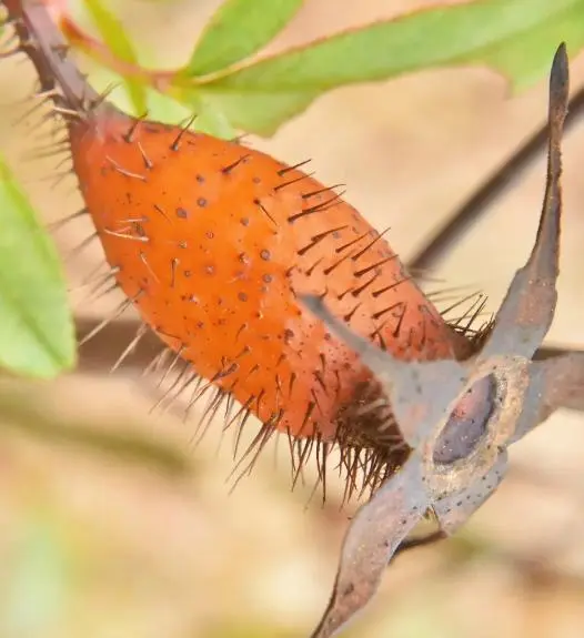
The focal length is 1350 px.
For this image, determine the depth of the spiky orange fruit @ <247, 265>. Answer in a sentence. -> The camera is 9.6 centimeters from the spiky orange fruit @ <247, 265>.
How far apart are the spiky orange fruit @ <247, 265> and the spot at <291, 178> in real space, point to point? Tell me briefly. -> Estimated: 0.8 centimeters.
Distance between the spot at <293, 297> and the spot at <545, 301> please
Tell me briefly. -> ~1.8 centimeters
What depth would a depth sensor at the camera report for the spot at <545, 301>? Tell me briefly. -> 9.5 centimeters, roughly.
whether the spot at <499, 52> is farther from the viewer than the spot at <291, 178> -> Yes.
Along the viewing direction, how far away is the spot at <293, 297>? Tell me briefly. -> Approximately 9.6 centimeters.
